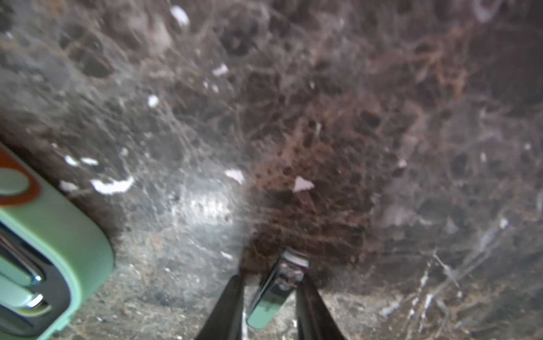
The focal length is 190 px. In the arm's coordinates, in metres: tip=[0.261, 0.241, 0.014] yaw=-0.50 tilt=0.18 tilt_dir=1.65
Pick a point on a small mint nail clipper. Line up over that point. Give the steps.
Small mint nail clipper: at (276, 291)
Where the gripper would land: (270, 283)
Error right in the image ≈ 0.004 m
Error up in the image ≈ 0.002 m
Image right, in the arm's axes = (cos(yaw), sin(yaw)) = (cos(-0.50), sin(-0.50)) = (0.878, -0.479)
Image up, in the arm's axes = (-sin(yaw), cos(yaw)) = (0.479, 0.878)
Move = error right · image right + error up · image up = 0.004 · (0.878, -0.479) + 0.002 · (0.479, 0.878) = (0.004, 0.000) m
New position = tip + move = (0.261, 0.241) + (0.004, 0.000) = (0.265, 0.241) m
Distance to move = √(0.004² + 0.000²) = 0.004 m
Lined up to begin with (within 0.02 m)? 0.004 < 0.02, so yes
